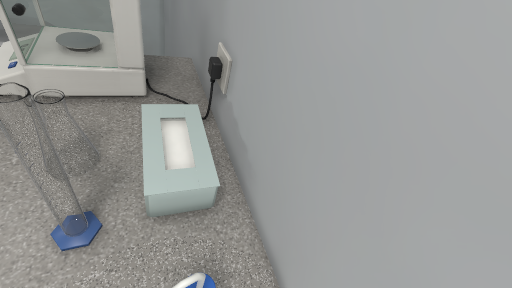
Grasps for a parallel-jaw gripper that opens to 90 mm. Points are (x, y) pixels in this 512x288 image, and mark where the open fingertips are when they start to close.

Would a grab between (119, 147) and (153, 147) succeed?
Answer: No

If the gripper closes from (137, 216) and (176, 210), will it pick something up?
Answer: No

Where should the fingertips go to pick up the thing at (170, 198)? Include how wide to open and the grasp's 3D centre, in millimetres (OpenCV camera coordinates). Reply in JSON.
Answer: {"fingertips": [[137, 154], [168, 152]], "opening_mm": 56, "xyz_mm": [-197, 18, 466]}

